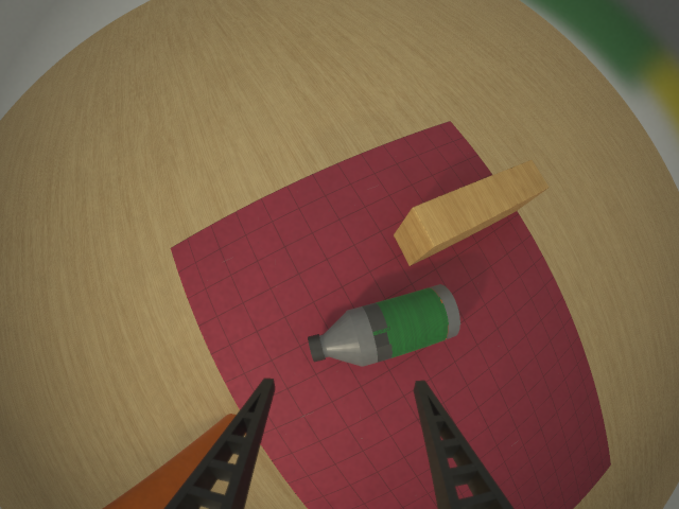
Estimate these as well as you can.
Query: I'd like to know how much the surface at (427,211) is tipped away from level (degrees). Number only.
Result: 0
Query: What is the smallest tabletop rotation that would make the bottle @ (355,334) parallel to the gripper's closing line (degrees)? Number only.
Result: 15
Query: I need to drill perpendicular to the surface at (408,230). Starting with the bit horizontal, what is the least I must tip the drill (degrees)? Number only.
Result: 0
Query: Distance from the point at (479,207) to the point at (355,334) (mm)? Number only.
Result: 197
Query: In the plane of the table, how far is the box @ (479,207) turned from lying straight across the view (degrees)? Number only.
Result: 25
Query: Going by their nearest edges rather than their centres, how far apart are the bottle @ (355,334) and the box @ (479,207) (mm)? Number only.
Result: 36
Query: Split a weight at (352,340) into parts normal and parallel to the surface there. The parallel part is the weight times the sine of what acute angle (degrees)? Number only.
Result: 31
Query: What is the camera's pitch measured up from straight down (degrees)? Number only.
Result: 15
